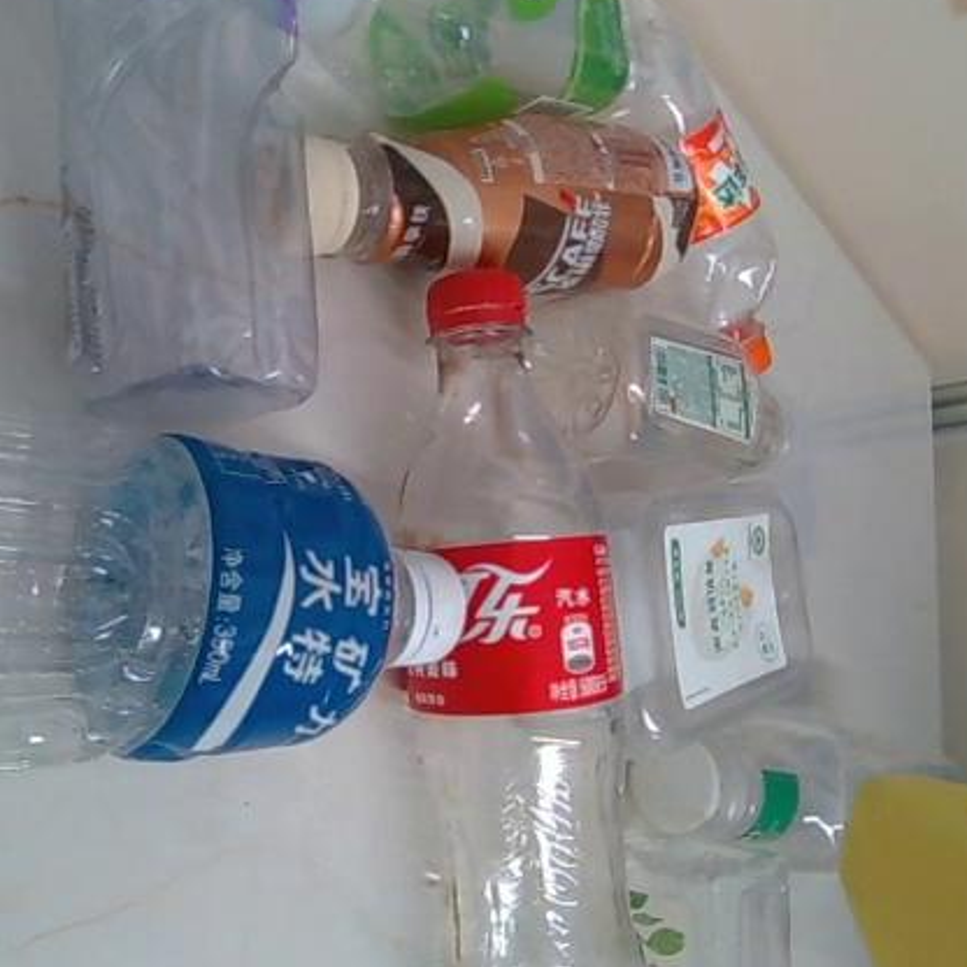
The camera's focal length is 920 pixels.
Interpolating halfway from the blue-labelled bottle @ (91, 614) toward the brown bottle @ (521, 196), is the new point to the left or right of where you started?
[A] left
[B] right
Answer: B
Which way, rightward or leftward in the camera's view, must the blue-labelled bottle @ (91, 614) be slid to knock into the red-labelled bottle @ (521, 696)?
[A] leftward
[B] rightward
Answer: B
